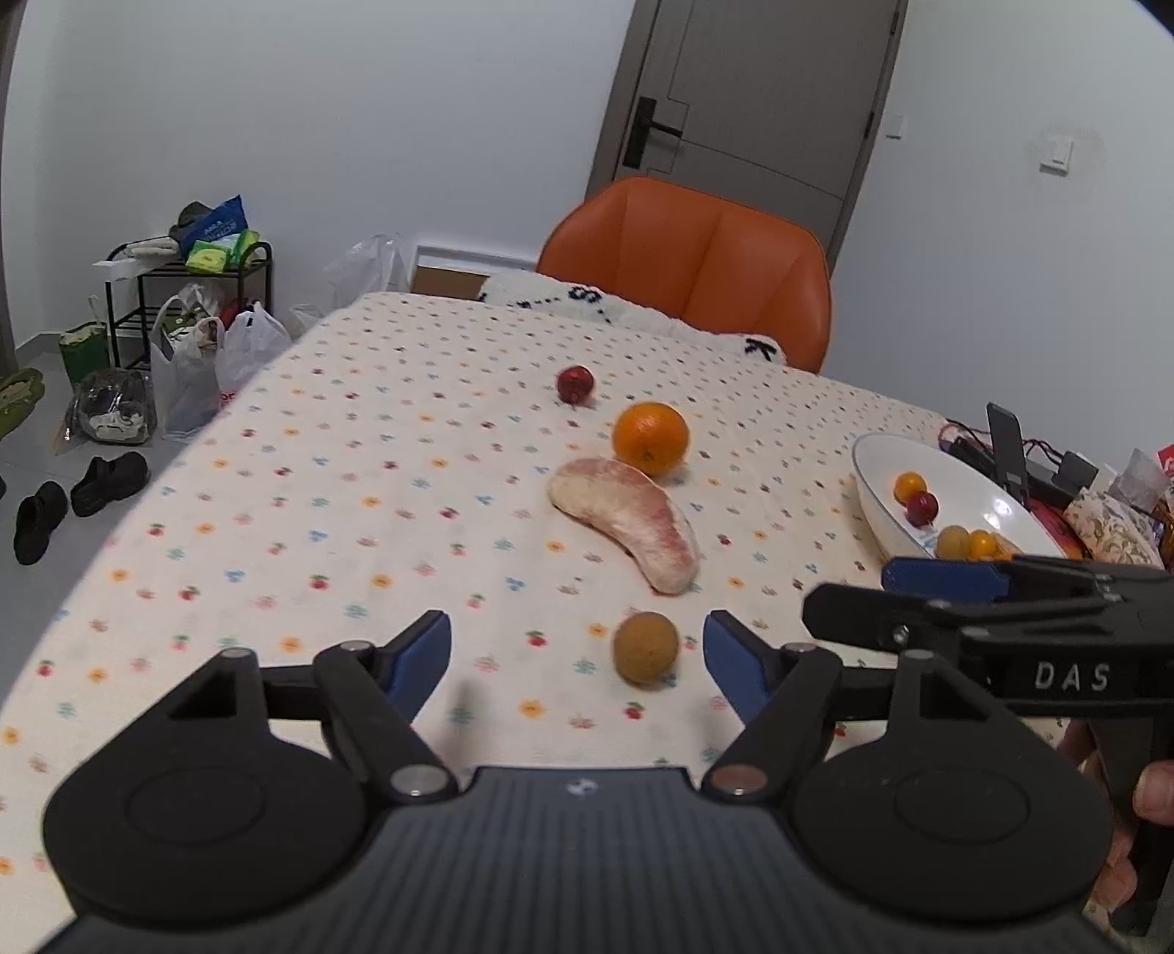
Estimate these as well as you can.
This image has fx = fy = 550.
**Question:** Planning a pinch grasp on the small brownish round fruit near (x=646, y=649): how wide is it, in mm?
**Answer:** 25

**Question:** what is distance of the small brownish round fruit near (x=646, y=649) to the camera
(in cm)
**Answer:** 18.9

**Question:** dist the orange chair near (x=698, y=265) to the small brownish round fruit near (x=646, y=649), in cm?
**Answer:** 80.4

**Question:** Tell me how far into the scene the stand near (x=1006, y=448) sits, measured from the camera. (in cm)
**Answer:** 43.9

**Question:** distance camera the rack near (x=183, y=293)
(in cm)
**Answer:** 137.6

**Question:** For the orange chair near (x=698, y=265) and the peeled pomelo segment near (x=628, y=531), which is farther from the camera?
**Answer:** orange chair

